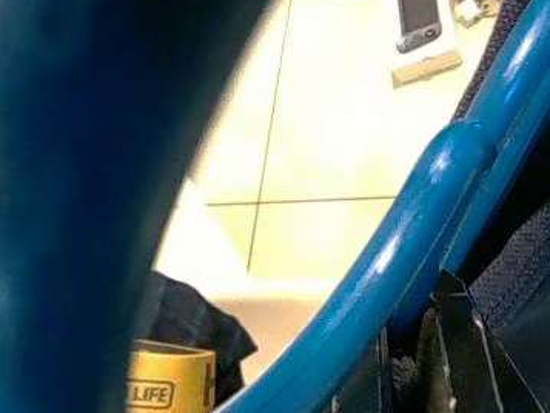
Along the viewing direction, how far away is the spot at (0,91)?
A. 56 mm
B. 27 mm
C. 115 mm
A
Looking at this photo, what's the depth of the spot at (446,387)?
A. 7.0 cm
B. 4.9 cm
A
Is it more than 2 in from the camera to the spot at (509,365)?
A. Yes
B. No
A
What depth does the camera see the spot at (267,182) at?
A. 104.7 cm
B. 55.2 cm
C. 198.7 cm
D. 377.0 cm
A
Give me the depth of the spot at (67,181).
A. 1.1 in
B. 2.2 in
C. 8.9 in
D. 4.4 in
B
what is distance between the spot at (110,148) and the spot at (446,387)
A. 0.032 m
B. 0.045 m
B
